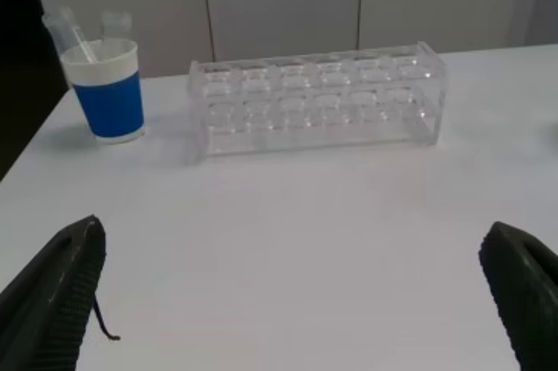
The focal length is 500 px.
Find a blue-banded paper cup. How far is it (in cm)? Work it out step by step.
Location: (104, 80)
Opposite edges: (98, 40), (107, 142)
Size in the image = sqrt((107 - 98)^2 + (142 - 40)^2) = 102 px
Physical size ≈ 11.0 cm
Distance = focal length * physical size / size in the image = 500 * 11.0 / 102 = 53.9 cm
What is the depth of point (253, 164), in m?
0.482
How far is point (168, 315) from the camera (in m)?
0.340
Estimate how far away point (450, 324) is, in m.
0.313
